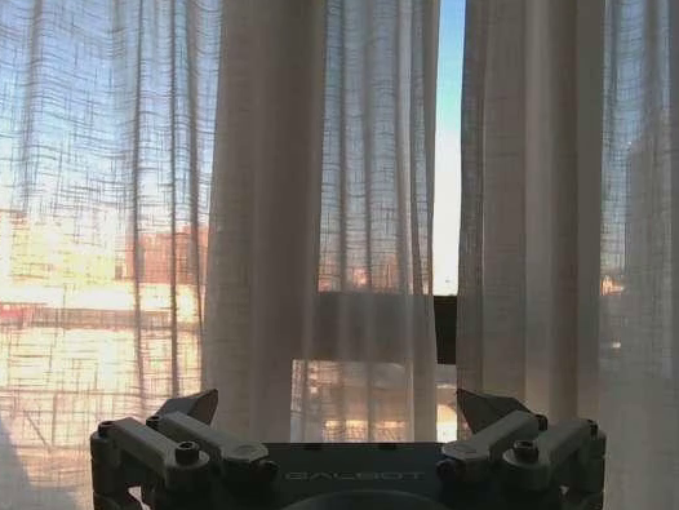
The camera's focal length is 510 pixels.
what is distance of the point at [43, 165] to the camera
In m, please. 1.46m
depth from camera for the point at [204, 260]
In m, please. 1.47m
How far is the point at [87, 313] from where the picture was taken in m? 1.44m
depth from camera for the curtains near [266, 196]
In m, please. 1.50m
